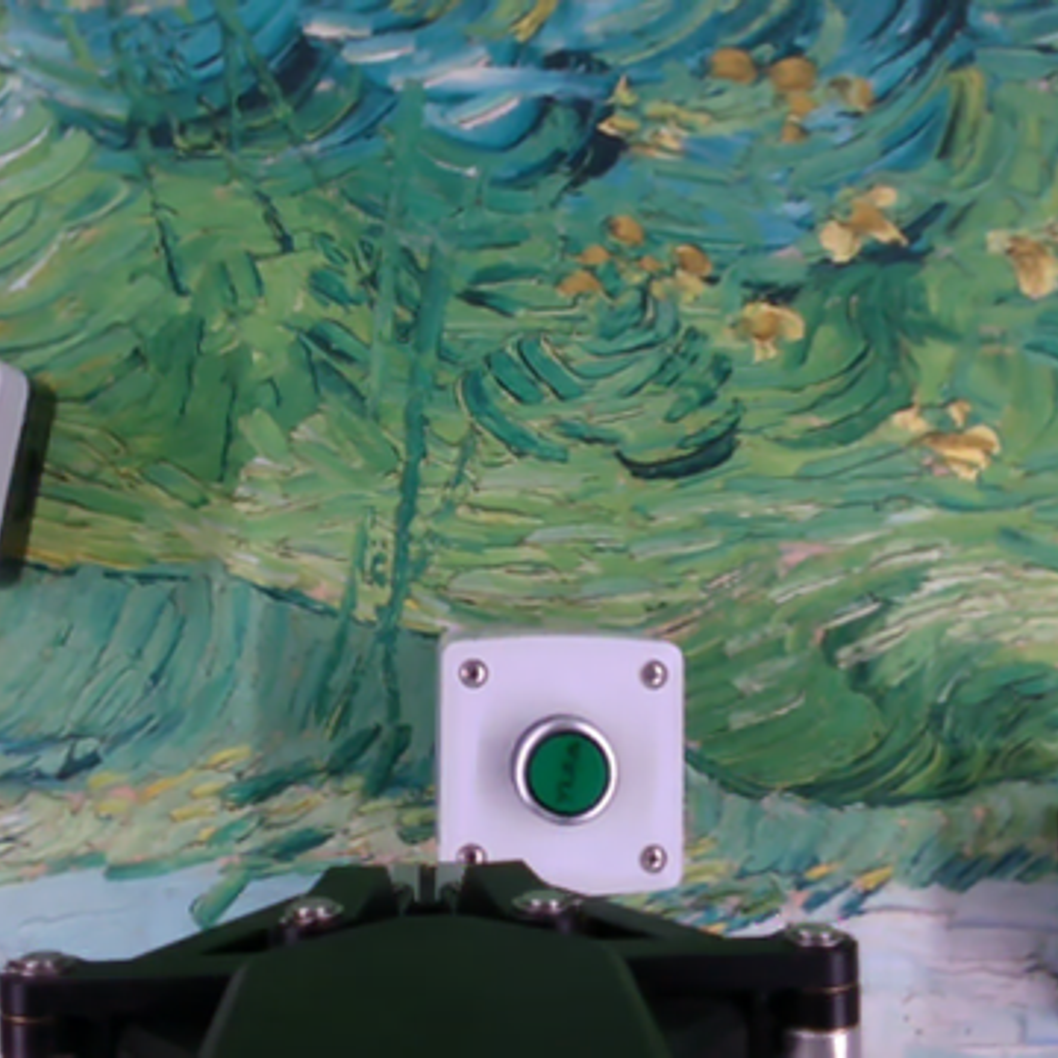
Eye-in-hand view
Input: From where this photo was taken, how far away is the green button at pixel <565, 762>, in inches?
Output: 14.6 in.
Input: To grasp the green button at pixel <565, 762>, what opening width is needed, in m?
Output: It's about 0.024 m across.
